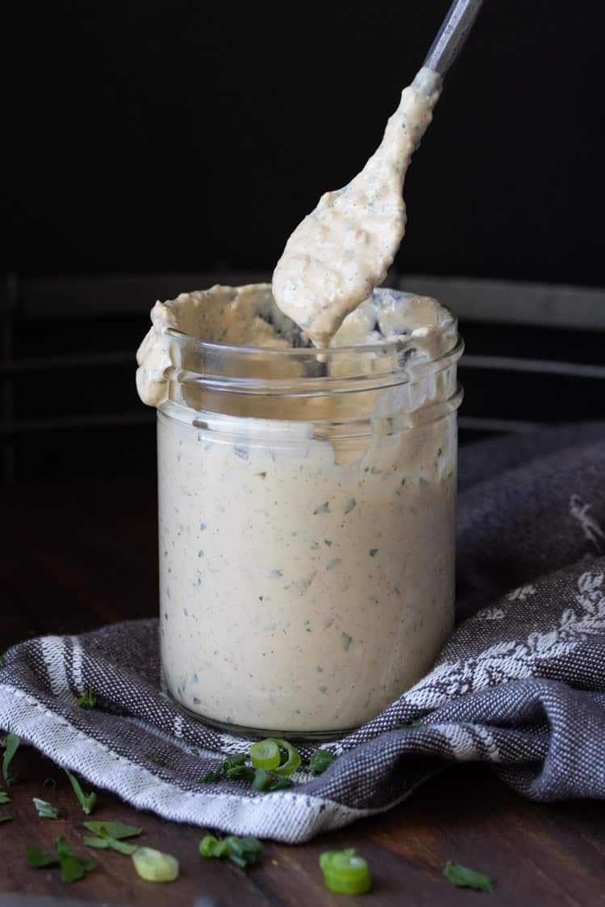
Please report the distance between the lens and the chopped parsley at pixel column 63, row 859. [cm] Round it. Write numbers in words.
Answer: forty-nine centimetres
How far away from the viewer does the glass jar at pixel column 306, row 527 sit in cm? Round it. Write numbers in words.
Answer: fifty-three centimetres
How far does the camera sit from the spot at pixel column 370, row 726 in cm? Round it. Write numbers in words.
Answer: fifty-three centimetres
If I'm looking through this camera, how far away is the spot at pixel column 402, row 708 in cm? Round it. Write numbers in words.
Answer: fifty-three centimetres
